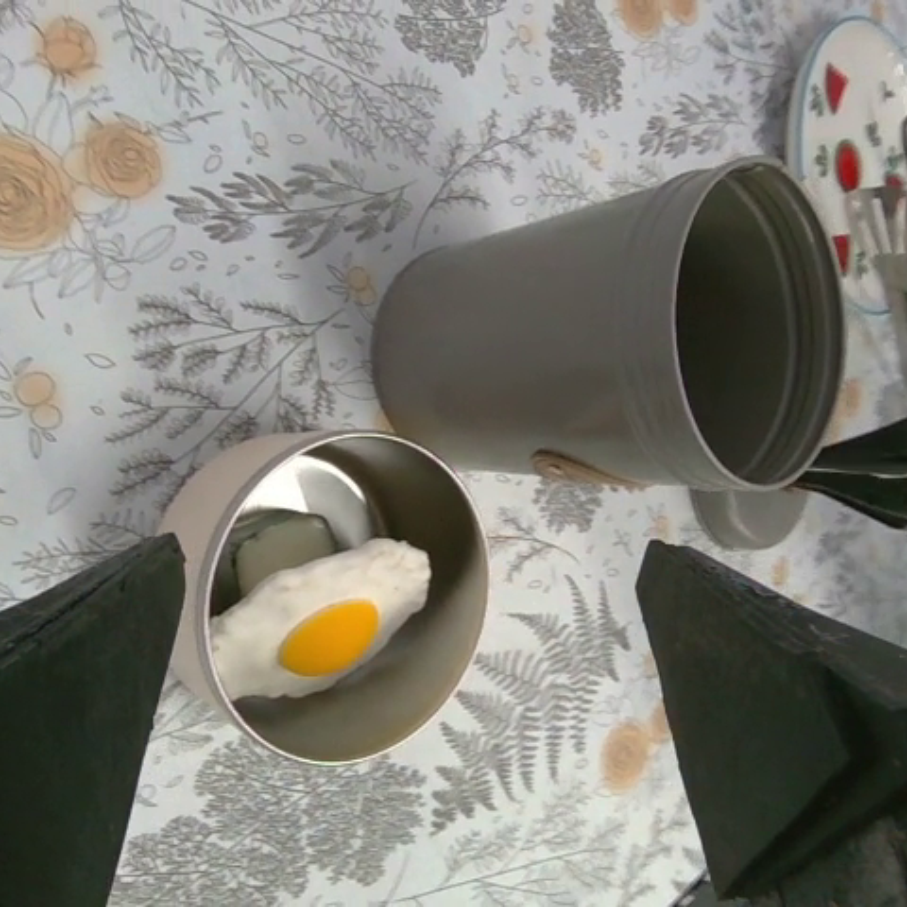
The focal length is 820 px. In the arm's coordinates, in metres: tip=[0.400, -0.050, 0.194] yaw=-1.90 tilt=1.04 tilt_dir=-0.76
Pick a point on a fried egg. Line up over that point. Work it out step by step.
Fried egg: pixel (314, 622)
Where the gripper would land: (131, 521)
Offset right in the picture ≈ 0.050 m
Offset up in the picture ≈ -0.035 m
Picture right, in the arm's axes = (cos(yaw), sin(yaw)) = (cos(-1.90), sin(-1.90)) = (-0.323, -0.946)
Picture up, in the arm's axes = (-sin(yaw), cos(yaw)) = (0.946, -0.323)
Move = offset right × picture right + offset up × picture up = 0.050 × (-0.323, -0.946) + (-0.035) × (0.946, -0.323) = (-0.049, -0.036) m
Target = tip + move = (0.400, -0.050) + (-0.049, -0.036) = (0.351, -0.086) m
Length of the move = √((-0.049)² + (-0.036)²) = 0.061 m
Lined up already (within 0.02 m)? 0.061 ≥ 0.02, so no
